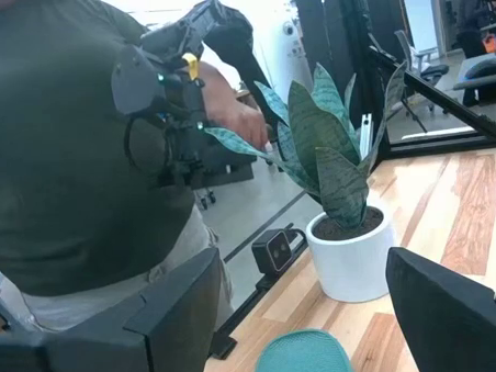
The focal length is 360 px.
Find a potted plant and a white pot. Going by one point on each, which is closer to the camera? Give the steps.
Potted plant: at (325, 164), depth ≈ 32.0 cm
White pot: at (349, 259), depth ≈ 36.0 cm
Depths: 32.0 < 36.0
Closer to the camera: potted plant
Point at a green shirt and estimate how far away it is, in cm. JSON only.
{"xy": [76, 221], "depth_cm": 43.7}
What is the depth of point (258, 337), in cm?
37.7
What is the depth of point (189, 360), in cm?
7.7
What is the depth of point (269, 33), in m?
3.69
